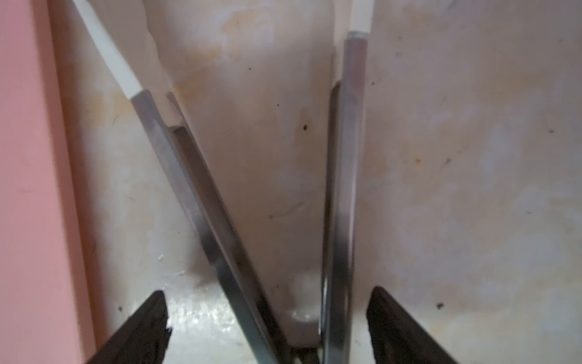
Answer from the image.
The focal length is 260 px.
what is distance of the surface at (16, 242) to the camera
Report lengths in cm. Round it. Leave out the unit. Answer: 10
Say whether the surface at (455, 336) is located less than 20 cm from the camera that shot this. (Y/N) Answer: Y.
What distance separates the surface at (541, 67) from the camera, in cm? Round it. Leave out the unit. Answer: 10
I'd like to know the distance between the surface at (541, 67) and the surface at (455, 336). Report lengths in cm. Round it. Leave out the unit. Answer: 10
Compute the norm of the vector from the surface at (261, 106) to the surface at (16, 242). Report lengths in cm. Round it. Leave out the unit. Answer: 11
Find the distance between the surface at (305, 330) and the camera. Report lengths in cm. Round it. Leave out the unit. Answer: 12
